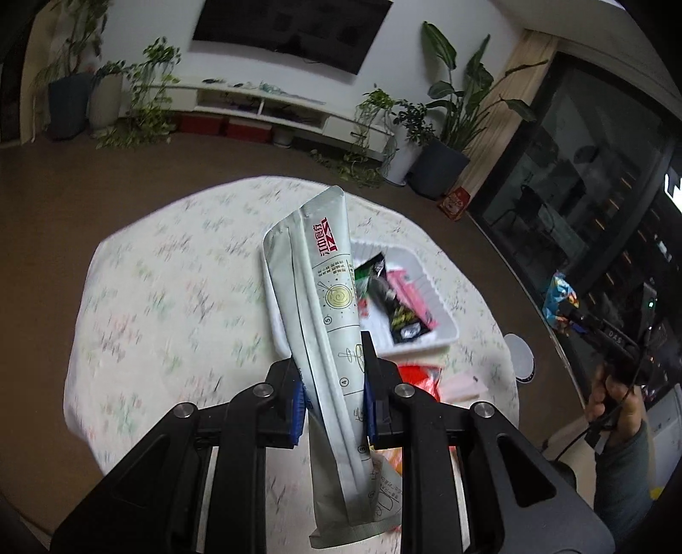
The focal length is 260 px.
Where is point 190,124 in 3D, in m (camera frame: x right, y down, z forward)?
(-1.145, -1.197, 1.638)

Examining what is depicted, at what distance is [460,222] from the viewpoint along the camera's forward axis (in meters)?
2.469

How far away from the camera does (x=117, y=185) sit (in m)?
1.043

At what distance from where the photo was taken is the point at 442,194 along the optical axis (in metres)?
2.522

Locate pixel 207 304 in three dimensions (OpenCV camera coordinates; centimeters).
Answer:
(-14.9, 3.5, 28.6)

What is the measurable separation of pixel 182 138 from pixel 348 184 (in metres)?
1.404

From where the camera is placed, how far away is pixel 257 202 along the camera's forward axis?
46.1 centimetres

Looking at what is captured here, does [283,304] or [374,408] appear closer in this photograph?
[374,408]

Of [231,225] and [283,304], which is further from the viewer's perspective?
[231,225]

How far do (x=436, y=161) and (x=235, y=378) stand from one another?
252.8 cm

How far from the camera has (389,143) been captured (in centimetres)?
215.8

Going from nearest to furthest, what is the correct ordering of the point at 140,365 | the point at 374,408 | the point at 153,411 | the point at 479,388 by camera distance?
the point at 374,408
the point at 153,411
the point at 140,365
the point at 479,388

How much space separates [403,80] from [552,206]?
198.8 cm

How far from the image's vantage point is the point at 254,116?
5.649ft

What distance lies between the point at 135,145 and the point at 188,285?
1939mm

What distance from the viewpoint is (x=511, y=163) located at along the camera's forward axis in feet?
7.611

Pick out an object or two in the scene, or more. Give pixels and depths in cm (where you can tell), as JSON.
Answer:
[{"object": "sachet", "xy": [324, 320], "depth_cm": 10.2}, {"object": "tray", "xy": [443, 337]}]

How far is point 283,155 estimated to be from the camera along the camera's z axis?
1.945m
